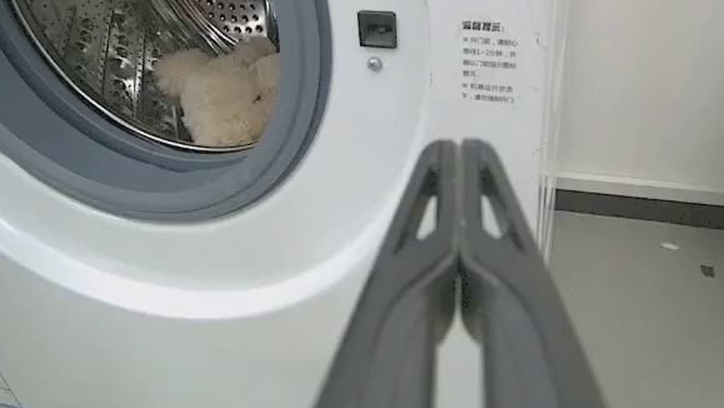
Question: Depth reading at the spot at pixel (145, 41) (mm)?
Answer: 668

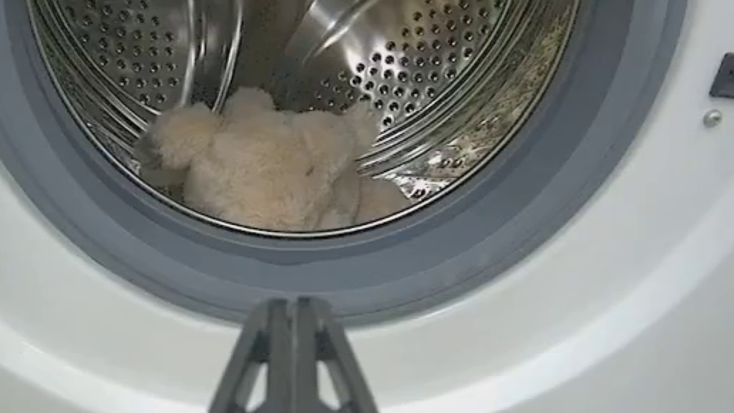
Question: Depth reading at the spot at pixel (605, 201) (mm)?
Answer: 401

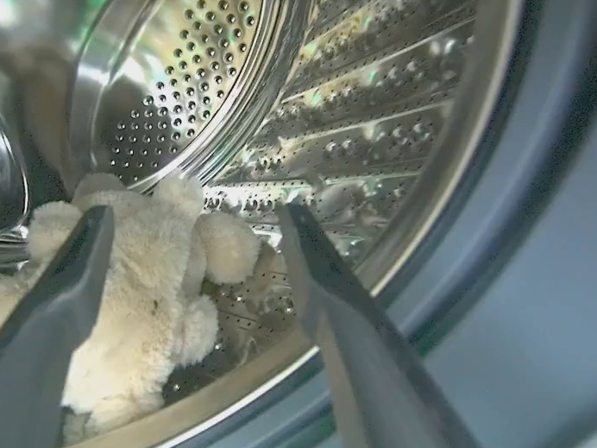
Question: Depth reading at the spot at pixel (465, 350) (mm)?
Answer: 193

